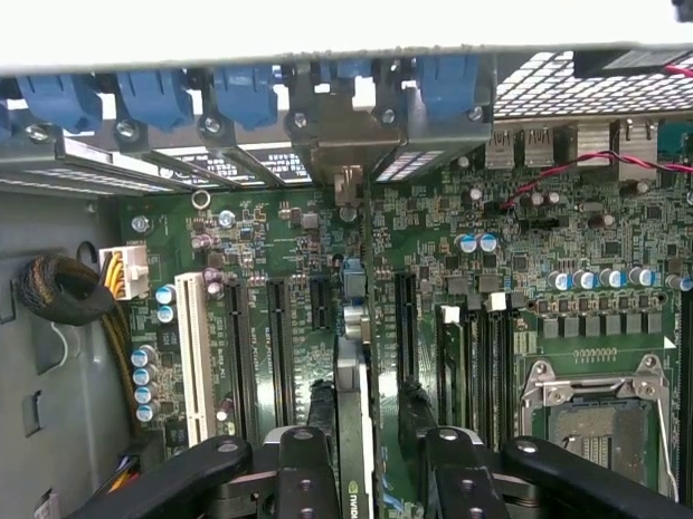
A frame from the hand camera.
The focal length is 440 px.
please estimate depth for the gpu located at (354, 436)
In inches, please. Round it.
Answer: 6
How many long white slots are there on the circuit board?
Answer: There is one long white slot.
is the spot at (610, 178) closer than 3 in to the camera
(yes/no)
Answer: No.
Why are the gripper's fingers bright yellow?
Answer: The gripper's fingers aren't yellow; they are black.
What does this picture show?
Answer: It shows the inside of a computer case with a circuit board full of slots and components, and black gripper fingers holding a card upright over it.
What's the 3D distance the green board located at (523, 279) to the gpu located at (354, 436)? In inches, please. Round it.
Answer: 5
